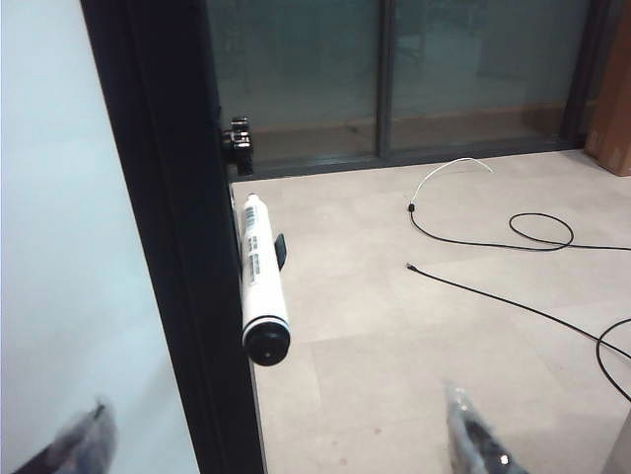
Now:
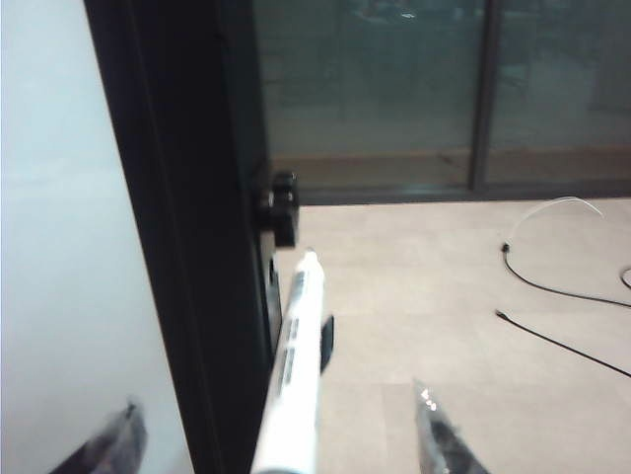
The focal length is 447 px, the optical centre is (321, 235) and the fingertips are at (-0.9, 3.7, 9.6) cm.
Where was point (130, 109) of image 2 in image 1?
[120, 65]
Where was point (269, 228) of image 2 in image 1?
[232, 161]
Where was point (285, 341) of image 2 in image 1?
[248, 251]
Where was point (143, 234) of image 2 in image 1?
[127, 170]
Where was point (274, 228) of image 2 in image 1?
[236, 161]
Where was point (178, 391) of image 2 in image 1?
[162, 307]
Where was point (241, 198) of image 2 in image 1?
[213, 132]
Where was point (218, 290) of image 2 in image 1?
[197, 209]
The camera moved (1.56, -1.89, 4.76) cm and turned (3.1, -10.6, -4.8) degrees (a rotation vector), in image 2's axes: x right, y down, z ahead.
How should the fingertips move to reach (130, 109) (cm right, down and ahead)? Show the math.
In image 1: (120, 65)
Lens distortion: small
Without the rotation = (120, 65) rotated by (-3.1, 10.6, 4.8) degrees = (228, 90)
Shift in x = 228 − 130 = 98 px
Pixels from centre = 228 − 321 = -93 px
Depth = (focal length × move right − pixels from centre × move ahead) / shift = (447 × 1.56 − (-93) × 4.76) / 98 = (697.32 − (-442.68)) / 98 = 1140 / 98 = 11.6 cm
Right of the camera = (x − centre x) × depth / focal length = (130 − 321) × 11.6 / 447 = -5.0 cm
Down from the camera = (y − centre y) × depth / focal length = (109 − 235) × 11.6 / 447 = -3.3 cm
From the fingertips = (right, down, depth) − fingertips = (-5.0, -3.3, 11.6) − (-0.9, 3.7, 9.6) = (-4.1, -7.0, 2.0) cm
If I closed now, would that point be between the fingertips? no
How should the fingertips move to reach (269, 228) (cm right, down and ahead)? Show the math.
In image 1: (232, 161)
Lens distortion: small
Without the rotation = (232, 161) rotated by (-3.1, 10.6, 4.8) degrees = (321, 183)
Shift in x = 321 − 269 = 52 px
Pixels from centre = 321 − 321 = 0 px
Depth = (focal length × move right − pixels from centre × move ahead) / shift = (447 × 1.56 − 0 × 4.76) / 52 = (697.32 − 0) / 52 = 697.32 / 52 = 13.4 cm
Right of the camera = (x − centre x) × depth / focal length = (269 − 321) × 13.4 / 447 = -1.6 cm
Down from the camera = (y − centre y) × depth / focal length = (228 − 235) × 13.4 / 447 = -0.2 cm
From the fingertips = (right, down, depth) − fingertips = (-1.6, -0.2, 13.4) − (-0.9, 3.7, 9.6) = (-0.7, -3.9, 3.8) cm
If I closed now, would that point be between the fingertips? no
